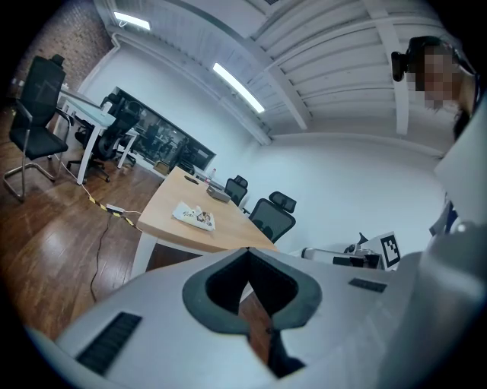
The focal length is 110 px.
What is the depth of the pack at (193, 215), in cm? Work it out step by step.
Physical span ≈ 16.3 cm
Endpoints: (175, 208), (214, 223)
Apparent span = √((214 - 175)² + (223 - 208)²) = 42 px
Depth = focal length · physical span / apparent span = 110 · 16.3 / 42 = 42.7 cm
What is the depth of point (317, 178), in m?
1.621
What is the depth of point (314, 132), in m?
1.881
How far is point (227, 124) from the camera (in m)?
2.979
